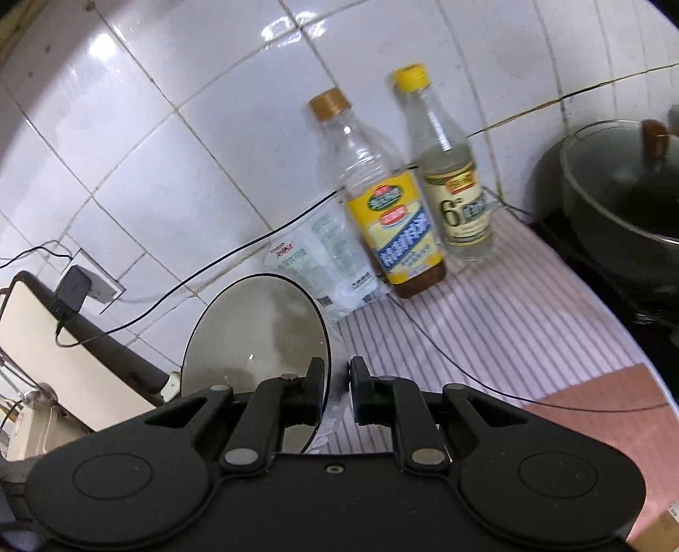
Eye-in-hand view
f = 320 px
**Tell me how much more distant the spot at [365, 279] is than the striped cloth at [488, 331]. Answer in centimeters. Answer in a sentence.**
The spot at [365, 279] is farther from the camera than the striped cloth at [488, 331] by 10.8 centimetres.

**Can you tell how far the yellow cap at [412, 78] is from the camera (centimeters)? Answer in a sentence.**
The z-distance from the camera to the yellow cap at [412, 78] is 24.8 centimetres.

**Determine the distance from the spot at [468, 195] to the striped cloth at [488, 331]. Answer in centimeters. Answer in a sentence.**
The 3D distance between the spot at [468, 195] and the striped cloth at [488, 331] comes to 14.2 centimetres.

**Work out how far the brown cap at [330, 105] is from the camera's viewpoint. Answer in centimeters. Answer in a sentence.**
The camera sees the brown cap at [330, 105] at a depth of 25.4 centimetres.

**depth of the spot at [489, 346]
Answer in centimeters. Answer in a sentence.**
The camera sees the spot at [489, 346] at a depth of 27.7 centimetres.

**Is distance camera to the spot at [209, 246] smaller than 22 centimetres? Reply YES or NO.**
NO.

